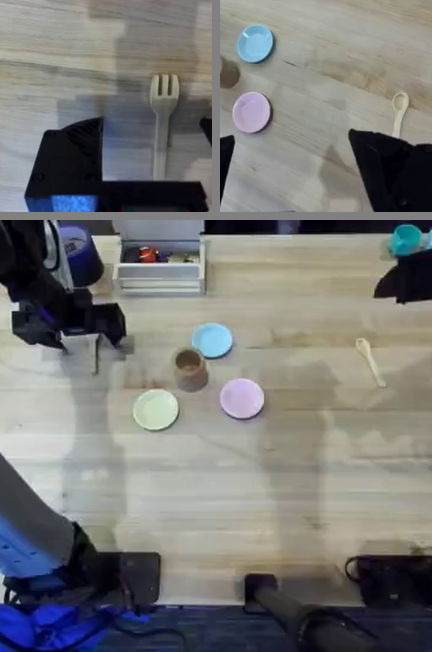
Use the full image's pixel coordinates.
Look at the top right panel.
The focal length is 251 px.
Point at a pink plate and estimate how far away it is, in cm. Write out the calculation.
Pixel: (250, 111)
Endpoints: (252, 92), (252, 133)
Size in pixels = 133 − 92 = 41 px
True size ≈ 7.9 cm
Distance = focal length × true size / size in pixels = 251 × 7.9 / 41 = 48.4 cm
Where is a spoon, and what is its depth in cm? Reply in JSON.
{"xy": [398, 111], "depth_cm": 40.2}
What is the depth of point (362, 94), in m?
0.43
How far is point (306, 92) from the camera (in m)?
0.46
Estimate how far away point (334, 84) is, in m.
0.45
